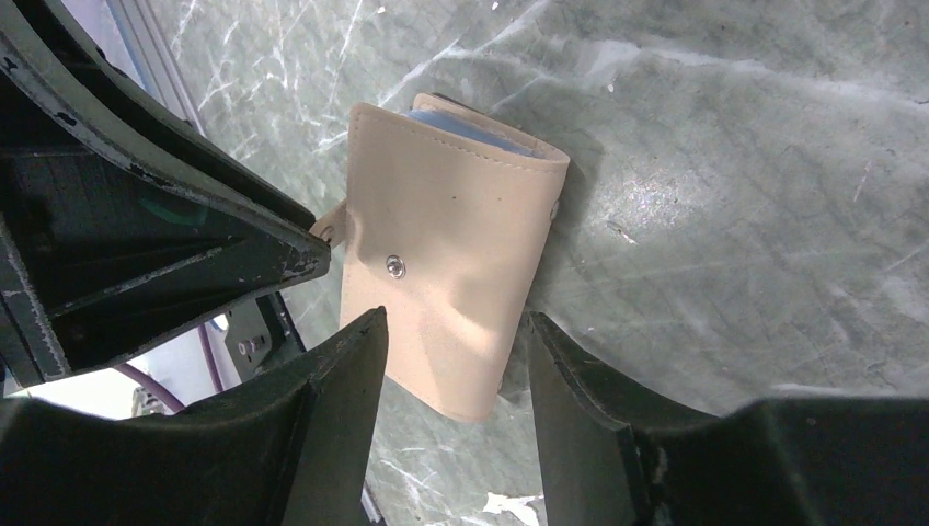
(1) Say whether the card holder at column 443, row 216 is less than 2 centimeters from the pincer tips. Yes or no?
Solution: No.
